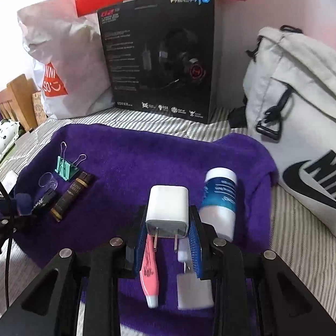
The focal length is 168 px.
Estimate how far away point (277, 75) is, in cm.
13.6
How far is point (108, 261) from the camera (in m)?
0.064
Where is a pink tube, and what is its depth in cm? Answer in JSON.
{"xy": [149, 273], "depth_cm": 12.6}
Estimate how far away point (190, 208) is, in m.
0.113
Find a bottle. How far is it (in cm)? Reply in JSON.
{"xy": [219, 200], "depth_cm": 14.8}
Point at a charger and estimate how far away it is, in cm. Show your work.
Position in the image: (168, 210)
Endpoints: (146, 217), (188, 220)
Size in the image = √((188 − 146)² + (220 − 217)²) = 42 px
Real size ≈ 2.7 cm
Distance = focal length × real size / size in the image = 168 × 2.7 / 42 = 10.8 cm
